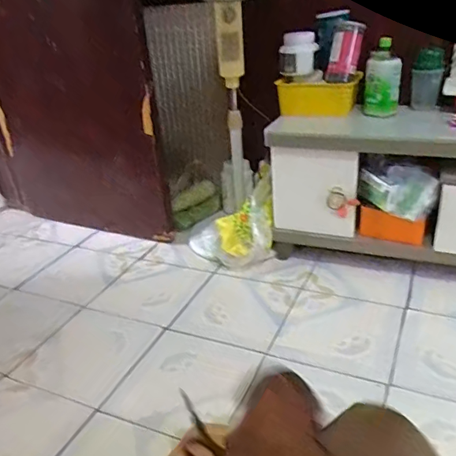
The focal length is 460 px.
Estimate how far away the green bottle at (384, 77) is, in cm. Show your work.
Edges: (386, 36), (378, 117)
True size: about 23.2 cm
Apparent size = sqrt((386 - 378)^2 + (117 - 36)^2) = 81 px
Distance = focal length * true size / apparent size = 460 * 23.2 / 81 = 131.8 cm
